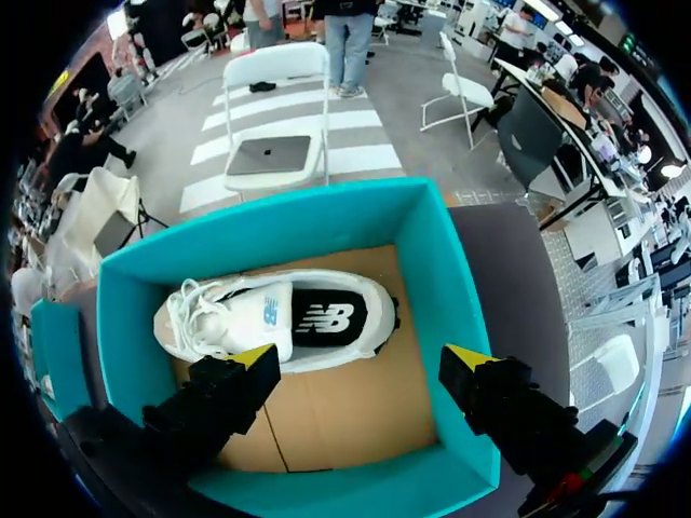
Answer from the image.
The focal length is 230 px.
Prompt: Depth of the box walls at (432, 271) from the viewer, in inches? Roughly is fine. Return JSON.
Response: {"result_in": 8}

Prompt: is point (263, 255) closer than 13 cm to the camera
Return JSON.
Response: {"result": false}

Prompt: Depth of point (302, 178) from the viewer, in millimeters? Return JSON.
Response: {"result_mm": 714}

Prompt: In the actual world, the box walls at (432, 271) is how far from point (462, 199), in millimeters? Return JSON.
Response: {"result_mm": 1320}

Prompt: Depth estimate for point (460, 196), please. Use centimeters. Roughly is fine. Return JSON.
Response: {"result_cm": 131}

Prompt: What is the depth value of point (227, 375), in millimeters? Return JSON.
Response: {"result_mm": 65}

